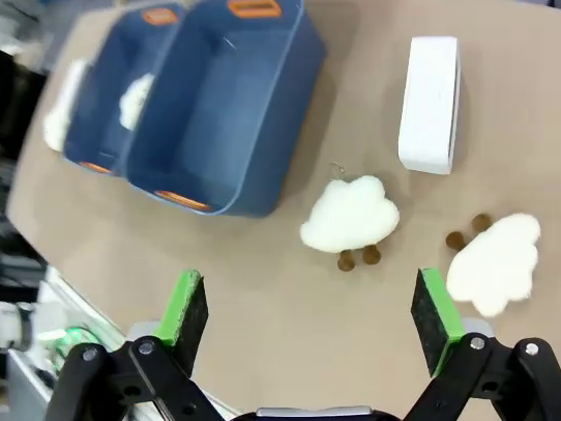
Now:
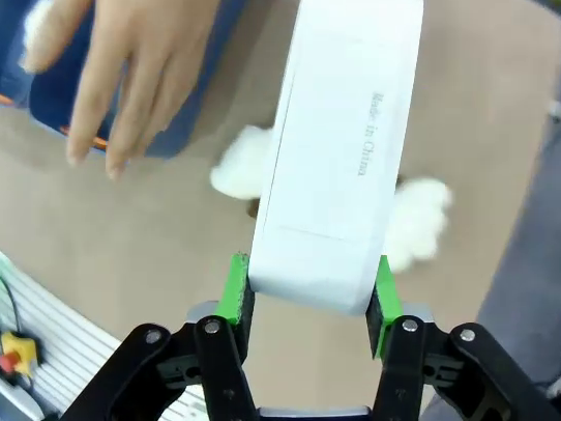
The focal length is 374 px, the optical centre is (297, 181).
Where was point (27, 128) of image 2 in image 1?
[127, 194]
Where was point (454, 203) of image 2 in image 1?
[544, 235]
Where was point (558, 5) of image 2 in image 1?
out of view
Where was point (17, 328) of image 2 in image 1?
hidden
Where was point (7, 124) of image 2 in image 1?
[107, 194]
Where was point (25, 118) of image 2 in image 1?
[125, 186]
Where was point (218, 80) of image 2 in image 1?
[303, 142]
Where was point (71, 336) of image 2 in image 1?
hidden
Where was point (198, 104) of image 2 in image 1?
[285, 165]
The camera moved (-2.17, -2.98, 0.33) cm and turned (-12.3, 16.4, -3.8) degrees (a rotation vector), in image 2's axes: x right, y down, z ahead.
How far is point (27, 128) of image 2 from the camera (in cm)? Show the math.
In image 1: (127, 194)
Lens distortion: too large to triangulate
Depth by eye ≈ 46.2 cm
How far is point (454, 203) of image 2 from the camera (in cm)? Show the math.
In image 1: (544, 235)
Lens distortion: too large to triangulate
Depth by eye ≈ 37.9 cm
